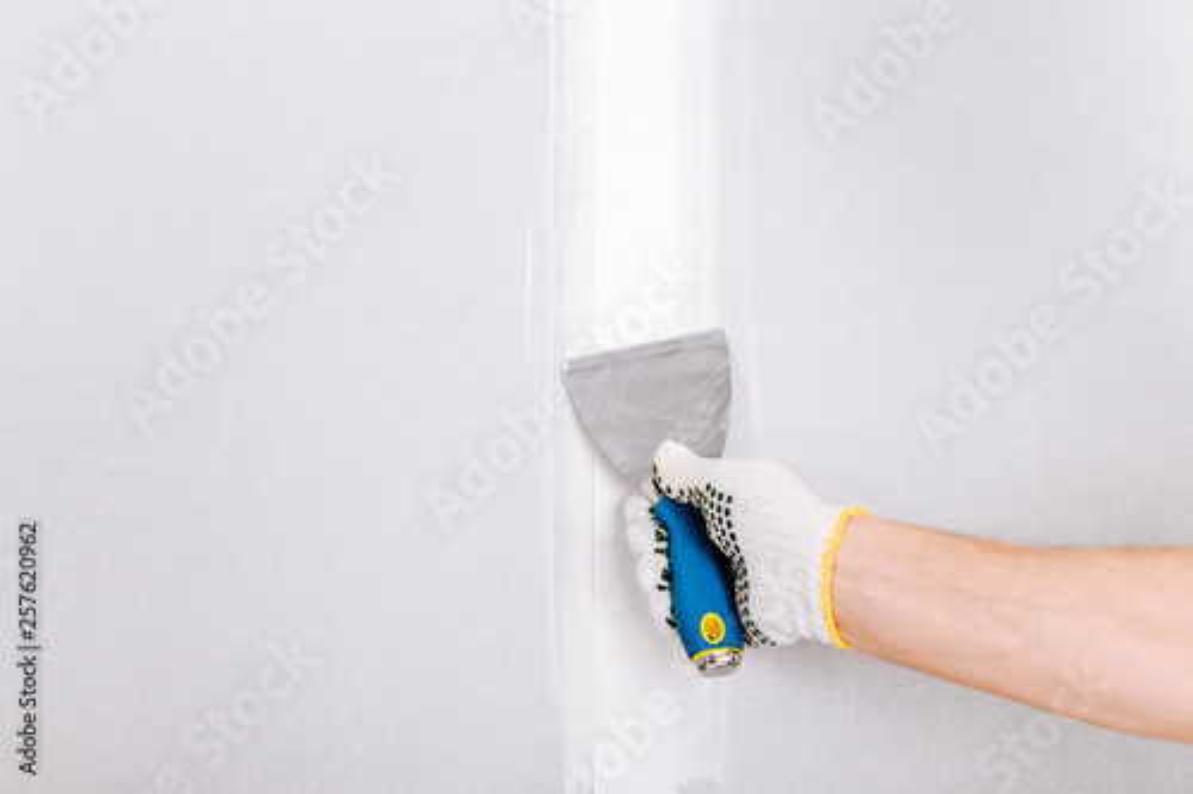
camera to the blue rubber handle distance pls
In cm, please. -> 88.1 cm
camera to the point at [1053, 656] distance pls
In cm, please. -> 74.0 cm
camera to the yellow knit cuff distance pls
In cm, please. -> 80.5 cm
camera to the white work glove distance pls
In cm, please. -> 84.7 cm
